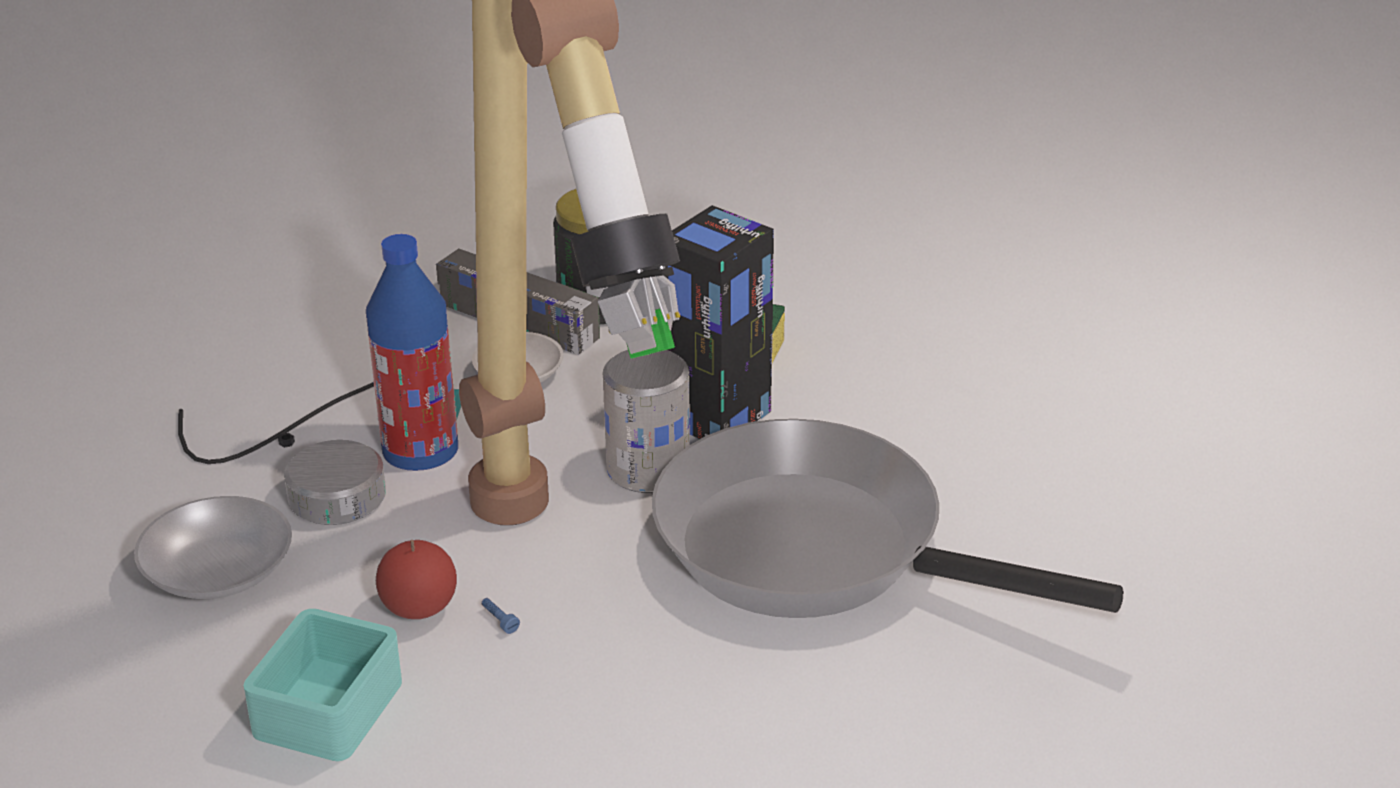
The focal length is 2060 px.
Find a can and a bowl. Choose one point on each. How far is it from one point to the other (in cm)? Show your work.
Can: at (335, 482), depth ~ 176.1 cm
Bowl: at (213, 546), depth ~ 174.0 cm
Difference in the image plane ~ 11.3 cm
Depth difference = 176.1 - 174.0 = 2.1 cm
Distance = sqrt(difference in the image plane**2 + depth difference**2) = sqrt(11.3**2 + 2.1**2) = 11.5 cm
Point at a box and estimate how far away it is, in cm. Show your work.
Location: (724, 318)
Opposite edges: (719, 208), (719, 430)
Apparent size = 430 - 208 = 222 px
Actual size ~ 19.8 cm
Distance = focal length * actual size / apparent size = 2060 * 19.8 / 222 = 183.7 cm
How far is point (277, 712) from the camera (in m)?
1.527
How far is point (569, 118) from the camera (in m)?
1.384
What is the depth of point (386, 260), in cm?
173.6
